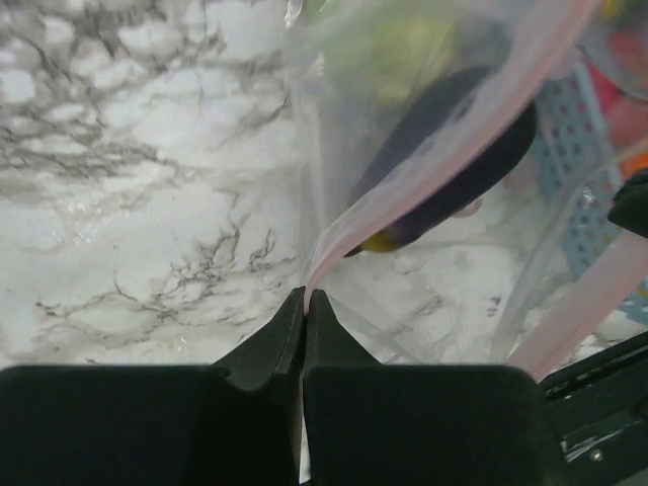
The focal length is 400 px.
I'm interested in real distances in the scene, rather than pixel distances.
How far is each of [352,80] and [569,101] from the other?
14.9 centimetres

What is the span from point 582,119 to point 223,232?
0.259 metres

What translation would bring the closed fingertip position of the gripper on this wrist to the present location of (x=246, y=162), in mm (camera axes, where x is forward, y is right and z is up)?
(141, -52, 81)

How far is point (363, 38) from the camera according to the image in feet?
0.962

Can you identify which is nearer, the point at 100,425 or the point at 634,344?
the point at 100,425

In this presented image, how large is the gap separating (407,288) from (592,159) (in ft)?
0.531

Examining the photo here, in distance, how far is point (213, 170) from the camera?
287 millimetres

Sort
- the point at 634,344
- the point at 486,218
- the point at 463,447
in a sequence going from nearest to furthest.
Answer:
the point at 463,447, the point at 486,218, the point at 634,344

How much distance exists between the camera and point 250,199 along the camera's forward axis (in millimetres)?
295

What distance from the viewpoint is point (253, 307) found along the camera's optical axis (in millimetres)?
308

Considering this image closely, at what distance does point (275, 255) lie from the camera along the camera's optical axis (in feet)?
1.003

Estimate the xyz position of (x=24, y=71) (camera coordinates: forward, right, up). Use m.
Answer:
(0.254, -0.195, 0.114)

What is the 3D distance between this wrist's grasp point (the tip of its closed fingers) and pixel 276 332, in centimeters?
5.0

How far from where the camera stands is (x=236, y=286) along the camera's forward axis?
303 mm

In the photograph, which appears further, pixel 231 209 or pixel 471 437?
pixel 231 209

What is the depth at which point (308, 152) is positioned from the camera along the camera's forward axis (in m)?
0.300

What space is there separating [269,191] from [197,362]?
14.3cm

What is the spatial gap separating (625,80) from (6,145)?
0.415m

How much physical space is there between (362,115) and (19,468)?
0.301 m

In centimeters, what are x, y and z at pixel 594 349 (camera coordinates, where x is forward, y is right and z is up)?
(38.5, 26.3, -10.0)

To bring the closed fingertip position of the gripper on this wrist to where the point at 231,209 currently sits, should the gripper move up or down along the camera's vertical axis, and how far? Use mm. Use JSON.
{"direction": "up", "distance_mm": 48}

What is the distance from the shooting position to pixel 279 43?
28.2 cm

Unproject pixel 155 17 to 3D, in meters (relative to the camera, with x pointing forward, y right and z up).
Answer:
(0.264, -0.116, 0.155)

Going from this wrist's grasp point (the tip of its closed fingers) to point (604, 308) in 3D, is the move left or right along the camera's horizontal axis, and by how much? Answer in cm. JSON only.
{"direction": "right", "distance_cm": 10.7}

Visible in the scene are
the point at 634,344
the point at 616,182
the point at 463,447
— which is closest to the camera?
the point at 463,447

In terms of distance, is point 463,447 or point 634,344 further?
point 634,344

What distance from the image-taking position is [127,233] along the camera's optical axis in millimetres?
281
